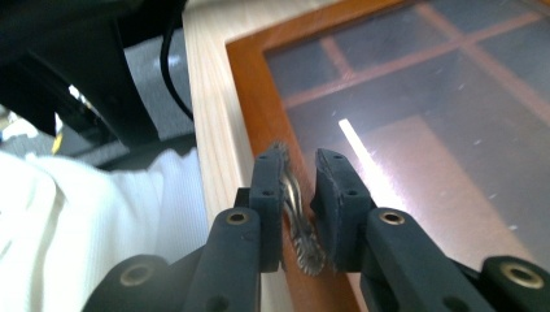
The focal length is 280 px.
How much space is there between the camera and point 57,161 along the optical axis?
0.293m

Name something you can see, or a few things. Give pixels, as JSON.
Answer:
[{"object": "small metal clasp", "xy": [295, 208]}, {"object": "glass lid", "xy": [415, 117]}]

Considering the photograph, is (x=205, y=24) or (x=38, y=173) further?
(x=205, y=24)

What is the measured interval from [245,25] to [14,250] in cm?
28.8

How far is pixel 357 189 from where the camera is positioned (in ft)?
0.264

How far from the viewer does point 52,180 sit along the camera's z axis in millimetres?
258

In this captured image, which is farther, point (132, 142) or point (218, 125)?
point (132, 142)

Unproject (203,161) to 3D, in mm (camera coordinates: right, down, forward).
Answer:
(-57, 5, 224)

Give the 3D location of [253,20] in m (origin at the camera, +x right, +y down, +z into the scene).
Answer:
(-0.024, -0.155, 0.321)

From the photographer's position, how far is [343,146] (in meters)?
0.187

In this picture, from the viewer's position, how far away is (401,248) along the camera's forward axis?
61mm

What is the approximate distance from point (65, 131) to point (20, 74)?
0.436 meters

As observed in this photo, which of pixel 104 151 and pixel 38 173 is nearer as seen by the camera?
pixel 38 173

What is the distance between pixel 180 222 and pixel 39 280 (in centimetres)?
10.8

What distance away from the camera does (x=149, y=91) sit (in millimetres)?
1475

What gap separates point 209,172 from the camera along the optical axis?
0.713ft

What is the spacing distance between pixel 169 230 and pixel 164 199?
0.130 feet

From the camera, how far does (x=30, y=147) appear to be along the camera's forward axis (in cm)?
145.0
